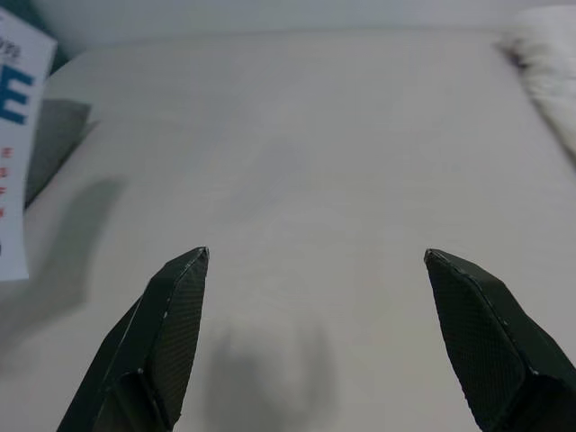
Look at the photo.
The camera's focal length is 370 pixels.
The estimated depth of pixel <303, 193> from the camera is 452 mm.
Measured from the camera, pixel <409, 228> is 396 mm away.
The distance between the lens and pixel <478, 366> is 79 mm.
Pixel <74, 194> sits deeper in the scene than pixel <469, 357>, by 453 mm.
